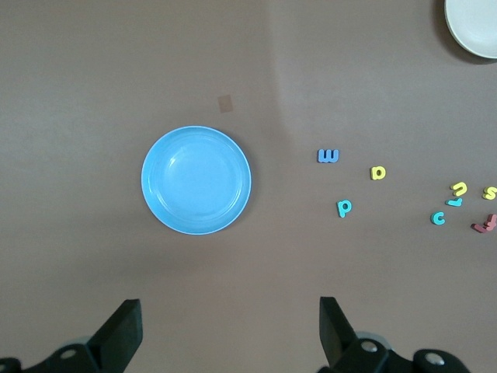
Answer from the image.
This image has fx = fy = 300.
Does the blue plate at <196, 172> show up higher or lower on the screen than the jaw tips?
Higher
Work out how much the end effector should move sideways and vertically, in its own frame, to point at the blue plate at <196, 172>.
9.2 cm to the left, 5.9 cm up
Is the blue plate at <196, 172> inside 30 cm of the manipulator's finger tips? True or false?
False
